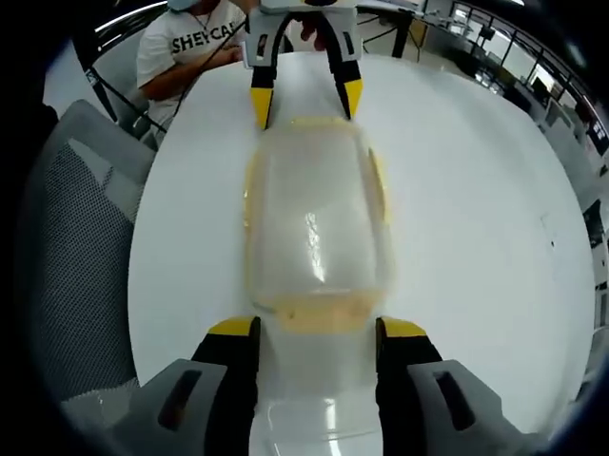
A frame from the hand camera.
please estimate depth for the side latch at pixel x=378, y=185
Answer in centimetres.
That's 17.3 centimetres.
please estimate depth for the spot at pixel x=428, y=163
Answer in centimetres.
That's 18.6 centimetres.
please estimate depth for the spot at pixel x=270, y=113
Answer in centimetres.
That's 21.6 centimetres.
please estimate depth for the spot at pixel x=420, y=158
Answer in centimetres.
That's 18.9 centimetres.
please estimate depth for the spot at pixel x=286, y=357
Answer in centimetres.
That's 12.3 centimetres.
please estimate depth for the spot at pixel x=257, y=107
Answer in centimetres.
That's 16.6 centimetres.
